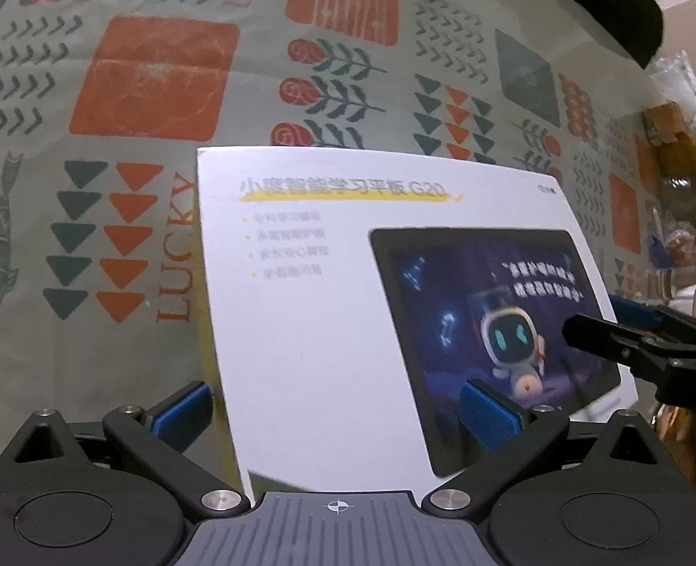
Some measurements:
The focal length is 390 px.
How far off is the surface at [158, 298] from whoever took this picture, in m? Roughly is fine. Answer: 0.22 m.
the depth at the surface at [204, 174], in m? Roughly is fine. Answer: 0.15 m.
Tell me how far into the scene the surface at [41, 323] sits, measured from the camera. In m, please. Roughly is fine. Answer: 0.18 m.
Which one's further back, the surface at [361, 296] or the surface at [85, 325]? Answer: The surface at [85, 325].
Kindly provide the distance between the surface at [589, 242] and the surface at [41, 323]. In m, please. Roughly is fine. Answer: 0.53 m.
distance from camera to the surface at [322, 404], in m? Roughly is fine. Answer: 0.13 m.
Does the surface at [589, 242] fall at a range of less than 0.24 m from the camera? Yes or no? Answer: No.
